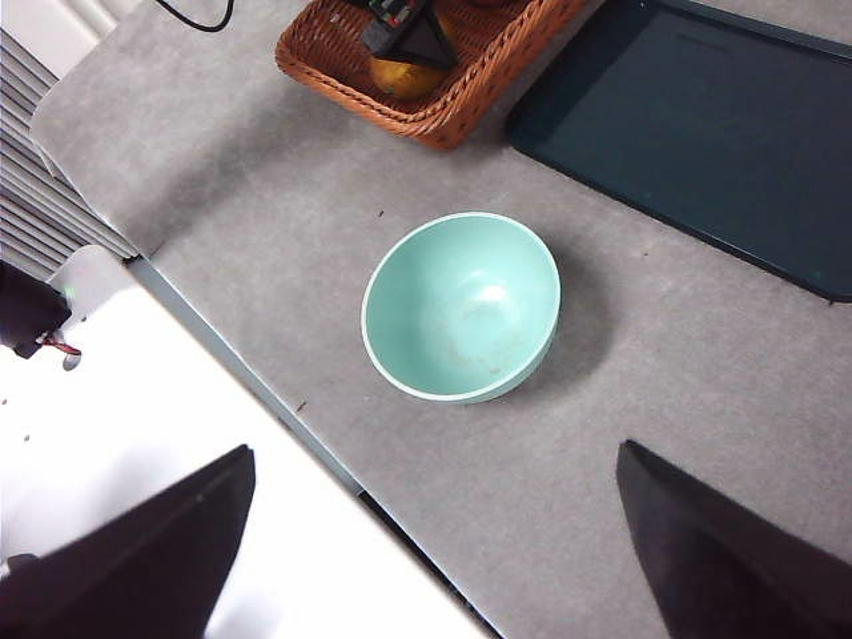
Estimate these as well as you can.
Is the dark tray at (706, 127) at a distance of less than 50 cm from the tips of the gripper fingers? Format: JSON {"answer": true}
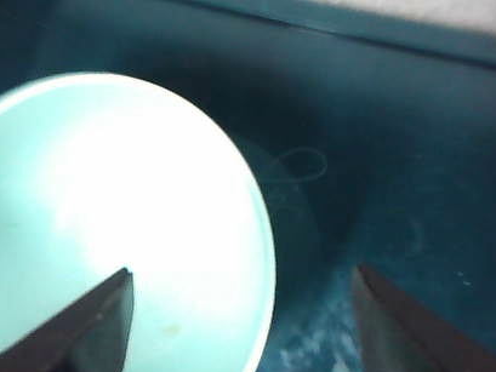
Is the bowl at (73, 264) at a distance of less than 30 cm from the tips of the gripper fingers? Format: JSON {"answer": true}
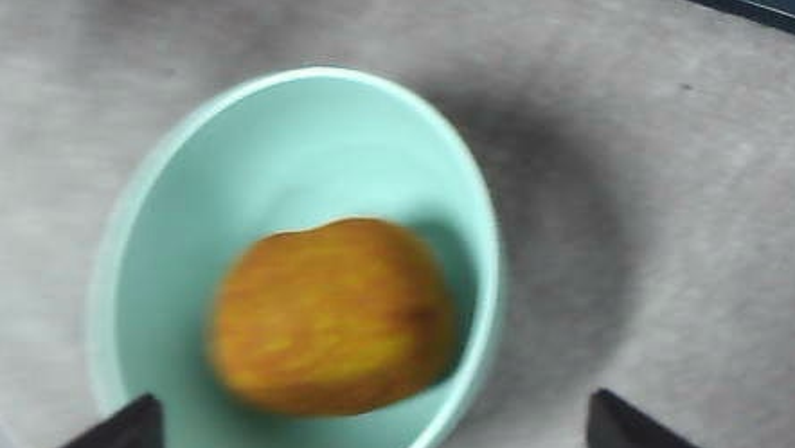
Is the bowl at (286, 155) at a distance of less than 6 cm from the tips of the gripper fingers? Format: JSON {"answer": false}
